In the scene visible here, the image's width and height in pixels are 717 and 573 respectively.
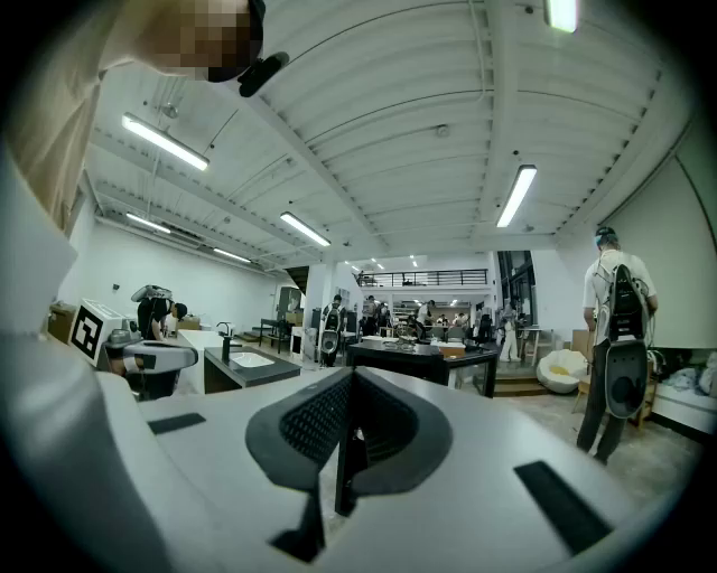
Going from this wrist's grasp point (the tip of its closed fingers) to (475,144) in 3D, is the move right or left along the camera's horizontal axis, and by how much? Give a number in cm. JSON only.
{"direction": "right", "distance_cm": 122.6}

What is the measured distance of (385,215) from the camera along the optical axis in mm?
2780

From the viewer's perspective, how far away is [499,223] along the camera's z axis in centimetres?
194.0

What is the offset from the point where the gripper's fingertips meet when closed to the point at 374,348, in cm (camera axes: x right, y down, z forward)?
(7.3, 21.7, 57.9)

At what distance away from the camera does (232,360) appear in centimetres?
103.8

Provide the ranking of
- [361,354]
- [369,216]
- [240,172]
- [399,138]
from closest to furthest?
1. [361,354]
2. [399,138]
3. [240,172]
4. [369,216]

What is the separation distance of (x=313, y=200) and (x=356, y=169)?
957mm

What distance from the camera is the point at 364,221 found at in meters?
2.84

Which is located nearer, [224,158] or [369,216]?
[224,158]

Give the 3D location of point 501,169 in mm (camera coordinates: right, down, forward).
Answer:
(1621, -1314, 1362)

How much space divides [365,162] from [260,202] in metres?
1.92

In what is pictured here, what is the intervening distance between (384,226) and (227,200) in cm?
294.9

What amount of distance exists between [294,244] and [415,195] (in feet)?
9.57

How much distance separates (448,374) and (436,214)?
2.75 m

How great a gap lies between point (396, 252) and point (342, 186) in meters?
2.13

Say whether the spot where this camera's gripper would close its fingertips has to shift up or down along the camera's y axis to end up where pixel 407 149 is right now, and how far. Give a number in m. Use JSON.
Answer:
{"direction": "up", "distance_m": 1.509}

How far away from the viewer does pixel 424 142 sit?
138.5 cm

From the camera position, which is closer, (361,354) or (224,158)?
(361,354)

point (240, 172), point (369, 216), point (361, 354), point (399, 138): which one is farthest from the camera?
point (369, 216)

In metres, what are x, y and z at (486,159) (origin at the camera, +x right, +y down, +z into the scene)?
(1.448, -1.422, 1.382)

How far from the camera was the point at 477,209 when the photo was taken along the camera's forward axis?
7.461 ft

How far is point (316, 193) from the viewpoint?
7.598 feet

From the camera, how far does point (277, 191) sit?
2278 mm

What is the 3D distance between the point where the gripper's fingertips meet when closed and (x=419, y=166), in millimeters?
2281

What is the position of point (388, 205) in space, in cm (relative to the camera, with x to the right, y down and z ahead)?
(46.1, -125.5, 251.3)

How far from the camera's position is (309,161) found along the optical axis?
1582mm

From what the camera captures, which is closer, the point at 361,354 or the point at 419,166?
the point at 361,354
